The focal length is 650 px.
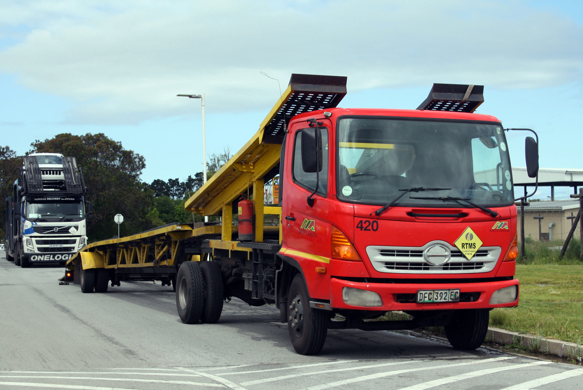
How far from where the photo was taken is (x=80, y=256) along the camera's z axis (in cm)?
1709

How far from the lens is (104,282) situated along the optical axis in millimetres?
16641

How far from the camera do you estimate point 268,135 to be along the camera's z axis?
8.74 meters

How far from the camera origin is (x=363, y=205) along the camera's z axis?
662cm

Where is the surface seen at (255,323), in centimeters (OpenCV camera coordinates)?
(-59, 211, 1074)

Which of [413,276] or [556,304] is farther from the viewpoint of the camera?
[556,304]

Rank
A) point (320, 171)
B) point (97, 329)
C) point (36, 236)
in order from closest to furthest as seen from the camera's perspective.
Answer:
point (320, 171)
point (97, 329)
point (36, 236)

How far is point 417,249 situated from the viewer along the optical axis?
6586 millimetres

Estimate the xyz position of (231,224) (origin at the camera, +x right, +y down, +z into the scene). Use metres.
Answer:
(-0.97, 0.47, 10.52)

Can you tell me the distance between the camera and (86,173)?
167 ft

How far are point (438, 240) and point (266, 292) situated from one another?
2833mm

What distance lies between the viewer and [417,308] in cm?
665

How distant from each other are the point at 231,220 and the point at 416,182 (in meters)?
4.41

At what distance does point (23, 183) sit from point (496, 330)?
2515 cm

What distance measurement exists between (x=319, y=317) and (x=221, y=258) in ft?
12.1

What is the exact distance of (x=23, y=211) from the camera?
28812 millimetres

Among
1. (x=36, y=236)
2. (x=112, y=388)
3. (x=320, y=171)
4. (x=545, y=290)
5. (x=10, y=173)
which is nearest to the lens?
(x=112, y=388)

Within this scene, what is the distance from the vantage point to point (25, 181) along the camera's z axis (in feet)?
93.4

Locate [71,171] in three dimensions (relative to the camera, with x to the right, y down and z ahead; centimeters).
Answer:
(-987, -104, 2928)

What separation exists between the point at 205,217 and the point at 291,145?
17.6 feet

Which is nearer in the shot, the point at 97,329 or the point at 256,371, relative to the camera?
the point at 256,371

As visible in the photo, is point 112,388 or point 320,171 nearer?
point 112,388

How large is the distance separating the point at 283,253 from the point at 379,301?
1630mm
